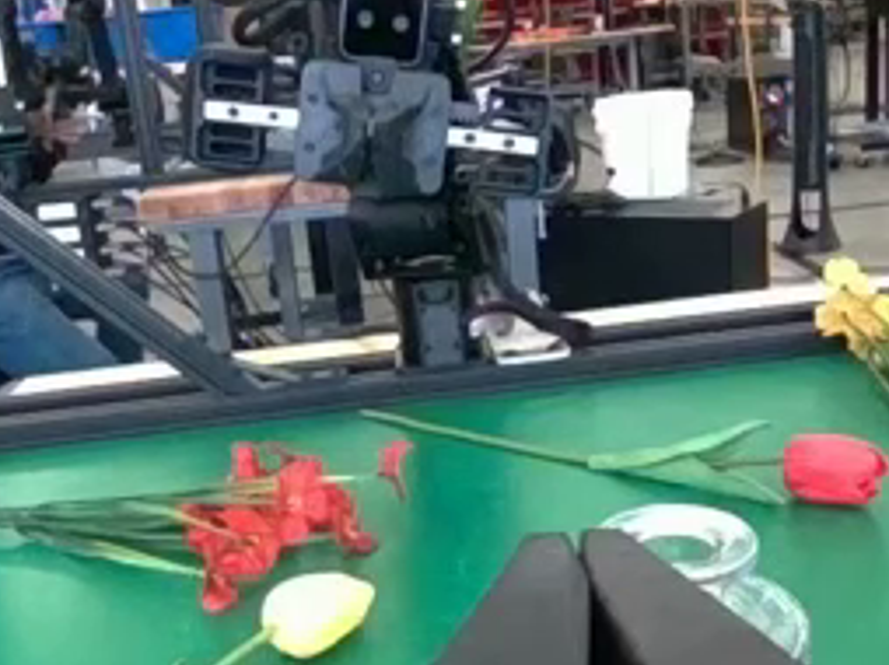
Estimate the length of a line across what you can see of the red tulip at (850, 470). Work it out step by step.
Real size: about 4.7 cm
Endpoints: (785, 470), (887, 470)
Apparent size = 887 - 785 = 102 px
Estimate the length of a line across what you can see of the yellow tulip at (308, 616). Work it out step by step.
Real size: about 4.4 cm
Endpoints: (260, 616), (365, 616)
Apparent size = 365 - 260 = 105 px
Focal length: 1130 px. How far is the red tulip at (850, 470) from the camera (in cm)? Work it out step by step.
Depth = focal length * real size / apparent size = 1130 * 4.7 / 102 = 52.1 cm
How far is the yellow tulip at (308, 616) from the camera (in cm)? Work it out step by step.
Depth = focal length * real size / apparent size = 1130 * 4.4 / 105 = 47.4 cm
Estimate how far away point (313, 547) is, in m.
0.571
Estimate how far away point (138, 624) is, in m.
0.517
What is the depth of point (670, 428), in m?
0.672
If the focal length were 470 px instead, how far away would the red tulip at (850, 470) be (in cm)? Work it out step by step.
Depth = focal length * real size / apparent size = 470 * 4.7 / 102 = 21.7 cm
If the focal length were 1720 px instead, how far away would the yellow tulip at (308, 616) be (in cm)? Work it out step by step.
Depth = focal length * real size / apparent size = 1720 * 4.4 / 105 = 72.1 cm
